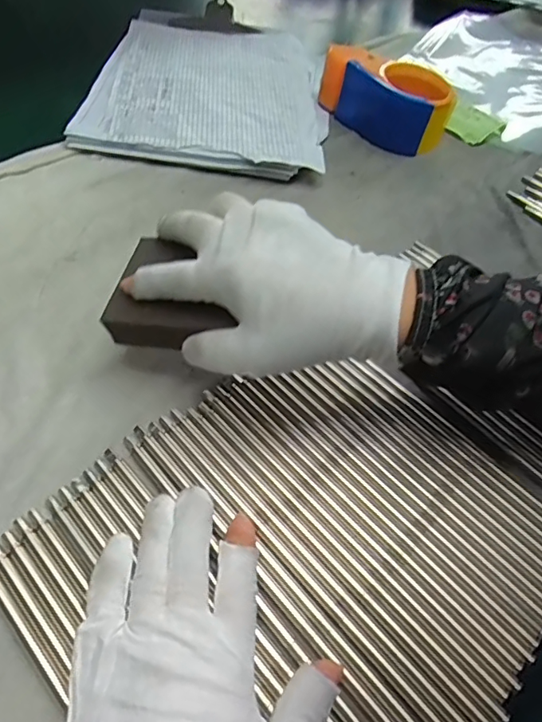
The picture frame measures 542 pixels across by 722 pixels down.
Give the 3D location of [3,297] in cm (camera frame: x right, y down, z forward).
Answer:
(-19.0, -4.5, 36.3)

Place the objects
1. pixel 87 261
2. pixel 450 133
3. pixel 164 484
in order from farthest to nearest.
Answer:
1. pixel 450 133
2. pixel 87 261
3. pixel 164 484

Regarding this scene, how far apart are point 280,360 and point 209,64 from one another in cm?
48.6

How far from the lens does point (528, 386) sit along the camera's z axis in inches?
9.82

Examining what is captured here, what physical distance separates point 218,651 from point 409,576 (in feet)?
0.364

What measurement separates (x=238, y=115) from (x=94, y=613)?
467mm

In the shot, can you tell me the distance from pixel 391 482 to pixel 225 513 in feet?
0.336

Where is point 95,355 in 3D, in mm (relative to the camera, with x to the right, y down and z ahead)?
(-118, -3, 342)

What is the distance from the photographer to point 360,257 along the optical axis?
0.845 feet

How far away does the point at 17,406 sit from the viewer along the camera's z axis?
12.34 inches

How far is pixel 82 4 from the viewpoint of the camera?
1.119 metres

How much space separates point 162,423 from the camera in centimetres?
31.5

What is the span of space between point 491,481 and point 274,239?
0.657ft

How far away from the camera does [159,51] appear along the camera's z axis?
1.945 ft

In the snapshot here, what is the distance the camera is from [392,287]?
0.795 feet

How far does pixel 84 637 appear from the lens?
225 mm

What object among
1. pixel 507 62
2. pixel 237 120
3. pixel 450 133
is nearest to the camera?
pixel 237 120

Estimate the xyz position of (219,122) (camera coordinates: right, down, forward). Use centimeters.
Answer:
(-5.1, -23.7, 50.6)

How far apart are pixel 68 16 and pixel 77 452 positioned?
1.240 metres

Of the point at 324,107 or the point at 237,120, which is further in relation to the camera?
the point at 324,107

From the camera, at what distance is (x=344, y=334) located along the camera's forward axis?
0.787ft

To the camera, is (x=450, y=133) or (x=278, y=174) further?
(x=450, y=133)

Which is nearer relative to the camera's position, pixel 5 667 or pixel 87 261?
pixel 5 667
